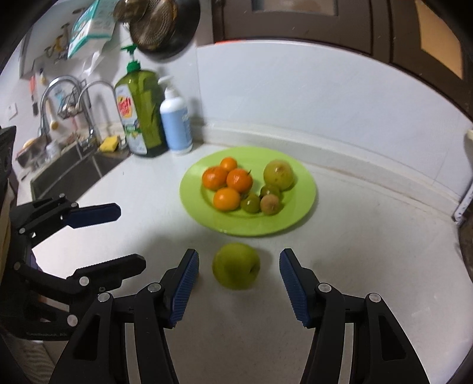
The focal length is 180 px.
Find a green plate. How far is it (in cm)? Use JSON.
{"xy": [298, 200], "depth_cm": 26.0}
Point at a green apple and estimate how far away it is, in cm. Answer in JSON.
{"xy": [235, 264], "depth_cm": 16.1}
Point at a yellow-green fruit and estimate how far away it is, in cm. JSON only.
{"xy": [278, 174], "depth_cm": 26.2}
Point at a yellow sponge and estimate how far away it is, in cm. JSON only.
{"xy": [111, 143], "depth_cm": 50.5}
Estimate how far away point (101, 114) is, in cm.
56.1
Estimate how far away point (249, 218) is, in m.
0.243
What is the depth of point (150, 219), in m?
0.262
